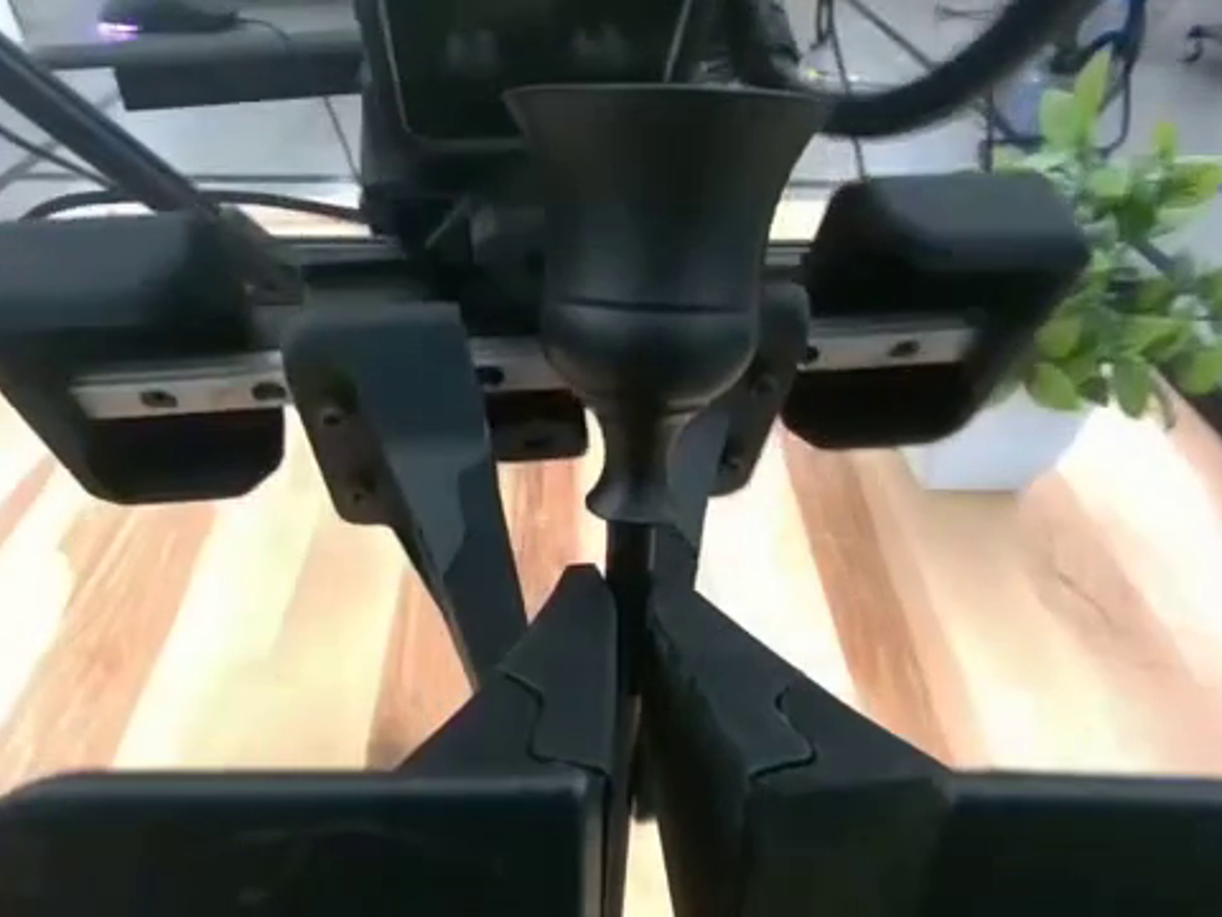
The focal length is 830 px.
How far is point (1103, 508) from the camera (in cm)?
37.7
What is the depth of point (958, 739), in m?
0.289
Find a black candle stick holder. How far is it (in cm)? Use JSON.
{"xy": [647, 179], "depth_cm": 8.2}
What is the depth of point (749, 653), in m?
0.078
